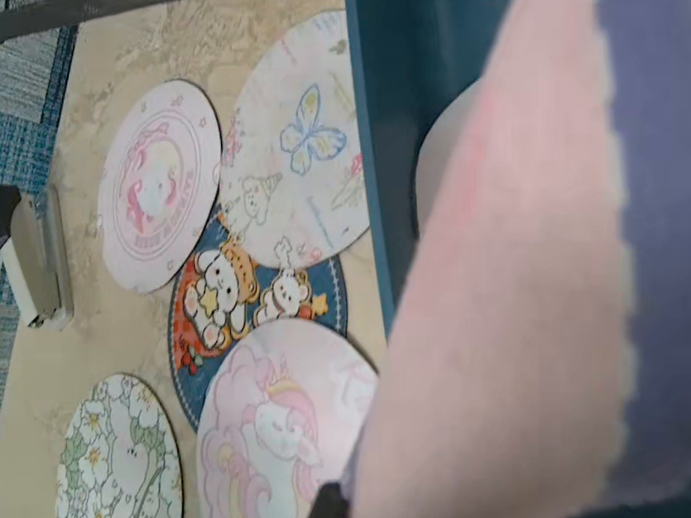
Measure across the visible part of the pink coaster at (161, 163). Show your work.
Actual size ≈ 18.1 cm
Edges: (125, 286), (191, 83)
Size in the image = √((191 - 125)² + (286 - 83)²) = 213 px
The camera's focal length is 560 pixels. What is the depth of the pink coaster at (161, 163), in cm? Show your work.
Depth = focal length × actual size / size in the image = 560 × 18.1 / 213 = 47.6 cm
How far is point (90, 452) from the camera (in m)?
0.493
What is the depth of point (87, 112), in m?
0.608
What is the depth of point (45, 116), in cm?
68.2
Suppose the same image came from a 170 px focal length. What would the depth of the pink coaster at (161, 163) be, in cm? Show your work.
Depth = focal length × actual size / size in the image = 170 × 18.1 / 213 = 14.4 cm
